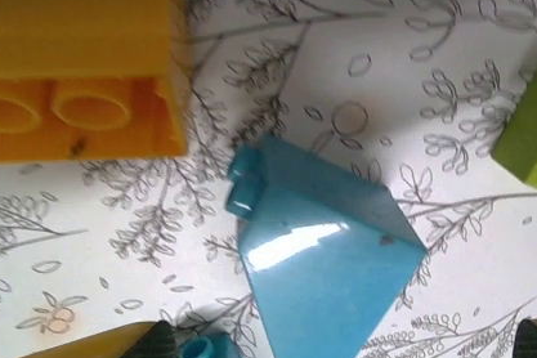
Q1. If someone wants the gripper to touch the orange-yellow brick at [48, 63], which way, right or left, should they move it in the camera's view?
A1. left

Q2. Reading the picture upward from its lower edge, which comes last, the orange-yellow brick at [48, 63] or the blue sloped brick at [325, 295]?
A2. the orange-yellow brick

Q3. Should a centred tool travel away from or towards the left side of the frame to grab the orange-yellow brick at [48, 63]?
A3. towards

